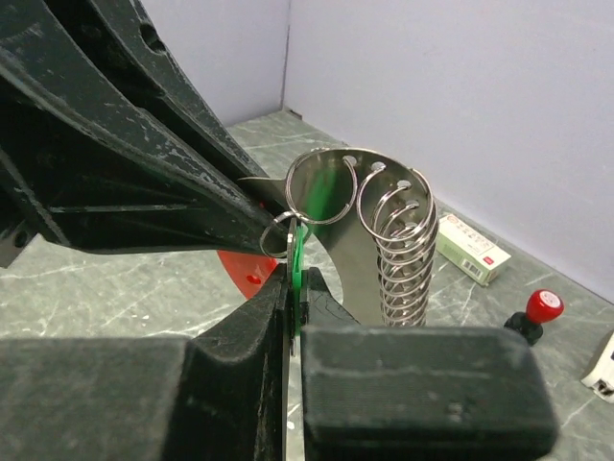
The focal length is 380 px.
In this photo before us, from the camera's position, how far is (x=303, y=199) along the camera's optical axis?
12.5cm

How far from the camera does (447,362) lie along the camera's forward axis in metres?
0.03

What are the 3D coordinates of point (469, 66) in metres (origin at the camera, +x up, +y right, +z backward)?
(0.245, 0.237, -0.571)

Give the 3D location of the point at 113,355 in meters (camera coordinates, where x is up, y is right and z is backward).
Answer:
(-0.011, -0.018, -0.033)

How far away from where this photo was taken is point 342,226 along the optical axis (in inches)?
5.15

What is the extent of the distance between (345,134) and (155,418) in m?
0.81

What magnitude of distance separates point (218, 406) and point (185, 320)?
433 mm

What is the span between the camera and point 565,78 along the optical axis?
0.49 m

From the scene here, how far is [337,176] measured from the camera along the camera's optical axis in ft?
0.39

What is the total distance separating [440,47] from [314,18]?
279mm

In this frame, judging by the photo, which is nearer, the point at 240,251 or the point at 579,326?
the point at 240,251

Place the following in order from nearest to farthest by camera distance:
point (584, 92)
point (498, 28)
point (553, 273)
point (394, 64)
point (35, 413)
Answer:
point (35, 413)
point (584, 92)
point (498, 28)
point (553, 273)
point (394, 64)

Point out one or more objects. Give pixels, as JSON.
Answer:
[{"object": "green key", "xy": [299, 252]}]

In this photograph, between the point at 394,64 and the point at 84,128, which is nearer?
the point at 84,128

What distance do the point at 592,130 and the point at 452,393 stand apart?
0.60m

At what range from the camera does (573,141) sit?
518 mm

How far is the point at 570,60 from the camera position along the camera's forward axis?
1.576 feet

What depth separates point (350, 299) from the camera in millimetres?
162
